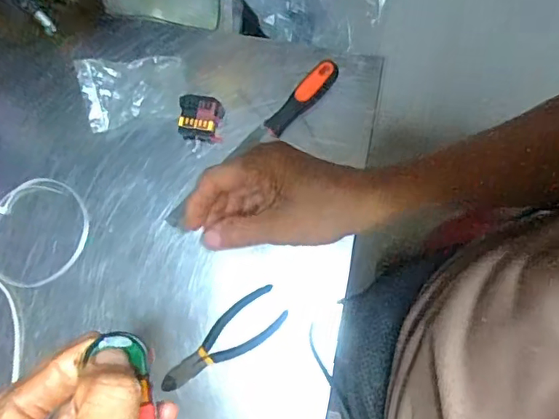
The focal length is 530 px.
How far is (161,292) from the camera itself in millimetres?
594

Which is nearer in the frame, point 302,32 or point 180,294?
point 180,294

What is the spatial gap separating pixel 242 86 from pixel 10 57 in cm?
25.7

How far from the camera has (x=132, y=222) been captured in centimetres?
60.7

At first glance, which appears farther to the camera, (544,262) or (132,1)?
(132,1)

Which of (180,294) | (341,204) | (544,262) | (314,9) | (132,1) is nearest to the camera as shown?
(544,262)

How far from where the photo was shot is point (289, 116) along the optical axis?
1.949 feet

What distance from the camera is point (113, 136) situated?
61.4 centimetres

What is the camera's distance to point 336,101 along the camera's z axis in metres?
0.604

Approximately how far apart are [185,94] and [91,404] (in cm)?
44.8

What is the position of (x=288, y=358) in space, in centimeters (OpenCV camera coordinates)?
(1.0, 16.2, 58.1)

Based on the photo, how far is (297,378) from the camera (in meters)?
0.580

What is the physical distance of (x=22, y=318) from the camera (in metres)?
0.591

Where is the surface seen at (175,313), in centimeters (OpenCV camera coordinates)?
(-11.3, 11.3, 58.9)

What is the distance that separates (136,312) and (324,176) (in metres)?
0.318

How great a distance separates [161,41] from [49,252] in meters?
0.270

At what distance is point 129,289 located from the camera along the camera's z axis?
599mm

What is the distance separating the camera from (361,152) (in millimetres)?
618

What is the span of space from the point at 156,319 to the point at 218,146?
0.203 m

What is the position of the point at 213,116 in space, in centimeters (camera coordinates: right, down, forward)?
(-7.1, -10.1, 58.6)

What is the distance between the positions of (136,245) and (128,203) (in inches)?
1.90

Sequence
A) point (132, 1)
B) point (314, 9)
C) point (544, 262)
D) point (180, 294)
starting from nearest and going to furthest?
point (544, 262)
point (180, 294)
point (132, 1)
point (314, 9)

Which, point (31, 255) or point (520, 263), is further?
point (31, 255)
